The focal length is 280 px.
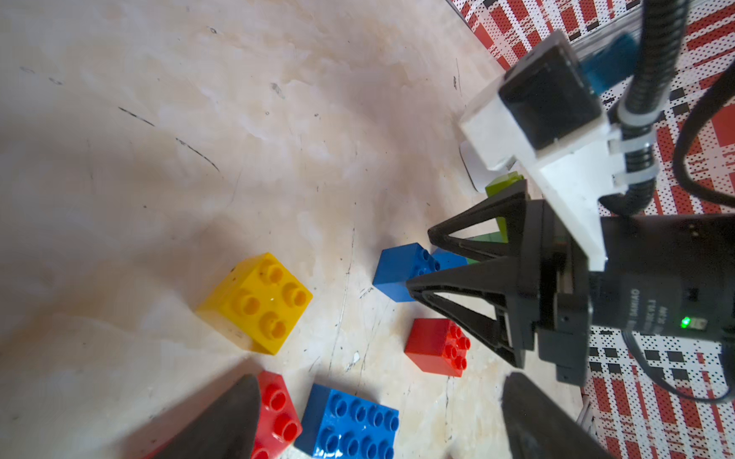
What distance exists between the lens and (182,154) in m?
0.154

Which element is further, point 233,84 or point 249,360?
point 233,84

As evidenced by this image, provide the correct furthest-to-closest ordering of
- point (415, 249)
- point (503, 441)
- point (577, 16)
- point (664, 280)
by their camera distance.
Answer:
point (577, 16) → point (503, 441) → point (415, 249) → point (664, 280)

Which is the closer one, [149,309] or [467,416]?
[149,309]

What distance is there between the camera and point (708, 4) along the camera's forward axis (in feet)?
1.666

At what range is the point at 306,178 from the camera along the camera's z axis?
206 mm

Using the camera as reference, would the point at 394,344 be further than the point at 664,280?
Yes

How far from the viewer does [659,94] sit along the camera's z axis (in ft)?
0.280

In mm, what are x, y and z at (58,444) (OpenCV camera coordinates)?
(-112, 73, 109)

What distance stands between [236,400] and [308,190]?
0.141 meters

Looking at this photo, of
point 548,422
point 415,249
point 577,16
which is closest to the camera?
point 548,422

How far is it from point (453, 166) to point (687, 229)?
0.253m

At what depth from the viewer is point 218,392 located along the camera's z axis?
14.5cm

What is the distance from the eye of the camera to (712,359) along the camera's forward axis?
48.9 cm

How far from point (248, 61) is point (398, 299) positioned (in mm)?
195

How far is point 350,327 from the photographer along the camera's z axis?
0.208m

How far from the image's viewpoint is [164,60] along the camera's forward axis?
157 millimetres

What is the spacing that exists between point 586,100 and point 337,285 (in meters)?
0.169

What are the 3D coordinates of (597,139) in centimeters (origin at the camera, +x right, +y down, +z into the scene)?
(8.3, -3.0, 9.8)

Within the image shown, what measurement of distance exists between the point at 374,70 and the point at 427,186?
0.125 m

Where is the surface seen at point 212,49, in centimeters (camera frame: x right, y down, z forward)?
(-9.4, -10.2, 17.6)

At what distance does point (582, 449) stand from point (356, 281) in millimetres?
168

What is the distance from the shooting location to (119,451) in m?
0.119
